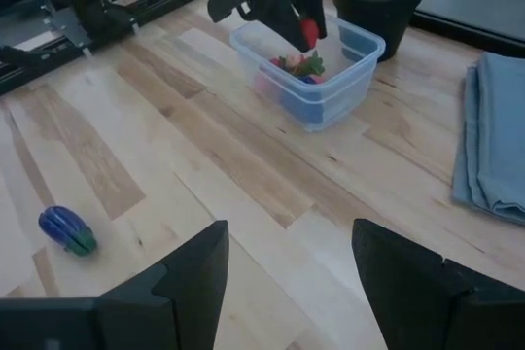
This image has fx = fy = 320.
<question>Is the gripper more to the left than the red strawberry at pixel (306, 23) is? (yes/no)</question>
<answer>yes</answer>
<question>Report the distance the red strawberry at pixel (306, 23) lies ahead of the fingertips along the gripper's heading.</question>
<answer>31.0 cm</answer>
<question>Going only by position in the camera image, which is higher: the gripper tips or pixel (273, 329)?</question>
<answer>the gripper tips</answer>
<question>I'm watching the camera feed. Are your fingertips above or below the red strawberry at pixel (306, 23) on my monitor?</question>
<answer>below</answer>
